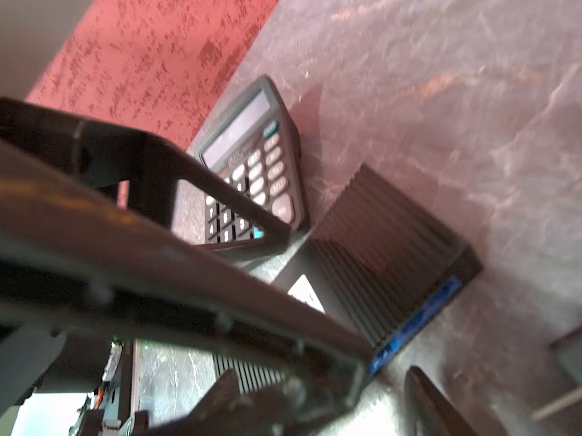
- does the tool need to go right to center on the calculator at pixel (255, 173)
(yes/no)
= no
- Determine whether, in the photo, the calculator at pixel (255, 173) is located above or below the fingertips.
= above
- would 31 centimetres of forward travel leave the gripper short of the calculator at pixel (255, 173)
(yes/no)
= no
